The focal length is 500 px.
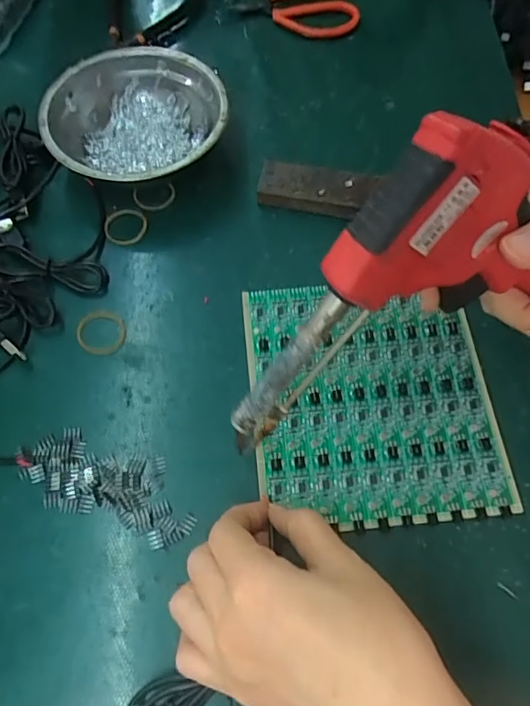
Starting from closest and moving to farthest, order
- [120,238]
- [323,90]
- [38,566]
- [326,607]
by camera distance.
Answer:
[326,607] < [38,566] < [120,238] < [323,90]

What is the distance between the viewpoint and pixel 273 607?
0.623 ft

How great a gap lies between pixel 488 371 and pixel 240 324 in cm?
15.7

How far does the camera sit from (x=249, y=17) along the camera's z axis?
428 millimetres

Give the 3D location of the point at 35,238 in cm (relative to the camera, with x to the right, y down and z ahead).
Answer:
(-16.1, -8.0, 35.0)

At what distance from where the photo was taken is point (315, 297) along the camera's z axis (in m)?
0.329

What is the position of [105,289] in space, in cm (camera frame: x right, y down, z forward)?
(-10.7, -4.2, 33.3)

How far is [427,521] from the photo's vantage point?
27.2 cm

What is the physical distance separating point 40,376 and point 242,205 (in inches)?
7.08

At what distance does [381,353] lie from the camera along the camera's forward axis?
31.1cm

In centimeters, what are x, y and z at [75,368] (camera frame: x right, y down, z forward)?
(-11.8, 1.0, 31.1)

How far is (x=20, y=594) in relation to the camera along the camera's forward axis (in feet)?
0.837

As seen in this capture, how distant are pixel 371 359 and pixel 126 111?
0.268 metres

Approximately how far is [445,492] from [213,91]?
0.312 meters

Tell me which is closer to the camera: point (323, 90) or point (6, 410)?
point (6, 410)

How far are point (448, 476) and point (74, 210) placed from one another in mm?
310

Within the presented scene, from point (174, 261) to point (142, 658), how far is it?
0.232 m

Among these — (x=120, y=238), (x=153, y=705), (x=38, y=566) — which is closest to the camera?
(x=153, y=705)

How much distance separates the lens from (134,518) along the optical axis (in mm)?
272

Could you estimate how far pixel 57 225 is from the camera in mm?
358

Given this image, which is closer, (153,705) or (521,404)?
(153,705)

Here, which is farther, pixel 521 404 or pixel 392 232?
pixel 521 404

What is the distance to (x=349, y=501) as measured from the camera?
0.276 metres
